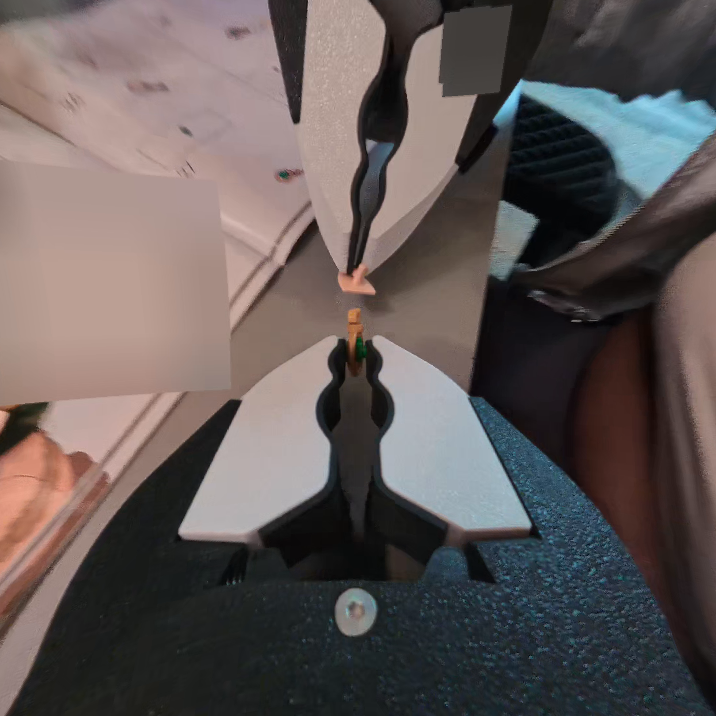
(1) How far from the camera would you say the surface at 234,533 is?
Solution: 6.3 cm.
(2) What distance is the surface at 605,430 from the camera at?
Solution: 21.2 cm.
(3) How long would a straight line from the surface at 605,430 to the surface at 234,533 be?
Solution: 22.6 cm.
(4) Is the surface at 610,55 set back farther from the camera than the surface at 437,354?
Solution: Yes.
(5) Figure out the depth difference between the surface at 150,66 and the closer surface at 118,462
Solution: 7.3 cm.
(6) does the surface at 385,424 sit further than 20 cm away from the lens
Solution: No.
